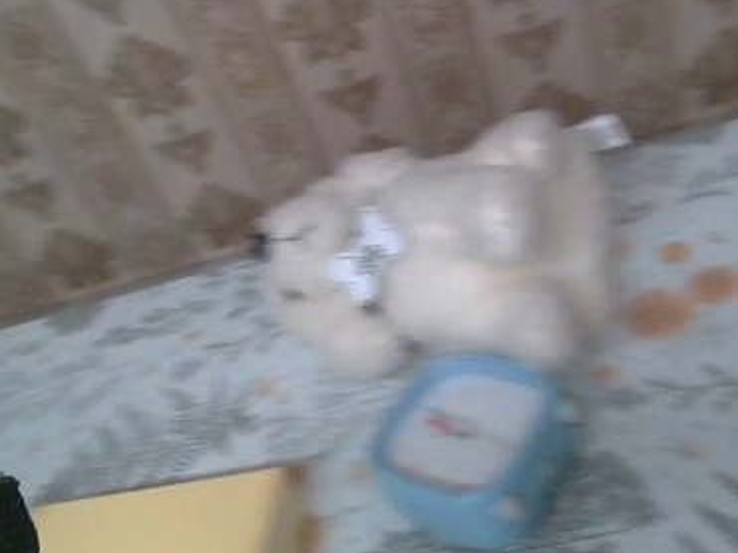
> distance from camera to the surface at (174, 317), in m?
0.620
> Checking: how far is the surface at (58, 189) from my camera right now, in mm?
644
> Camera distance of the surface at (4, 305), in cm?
72.4
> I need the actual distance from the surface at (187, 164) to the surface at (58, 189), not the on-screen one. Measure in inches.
4.4
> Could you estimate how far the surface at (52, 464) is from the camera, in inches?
21.3
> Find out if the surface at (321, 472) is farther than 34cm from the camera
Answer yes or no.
yes
